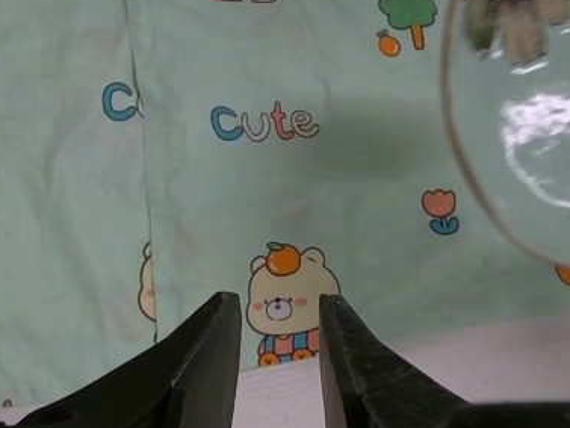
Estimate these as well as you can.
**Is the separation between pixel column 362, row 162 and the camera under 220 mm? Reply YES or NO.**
NO

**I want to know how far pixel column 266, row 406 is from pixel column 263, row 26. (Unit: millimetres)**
About 283 mm

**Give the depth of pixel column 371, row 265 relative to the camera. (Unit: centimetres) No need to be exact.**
About 45 cm

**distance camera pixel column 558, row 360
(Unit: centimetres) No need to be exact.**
About 49 cm

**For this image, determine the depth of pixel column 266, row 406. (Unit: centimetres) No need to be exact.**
About 41 cm

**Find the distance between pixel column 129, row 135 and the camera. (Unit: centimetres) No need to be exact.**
About 41 cm

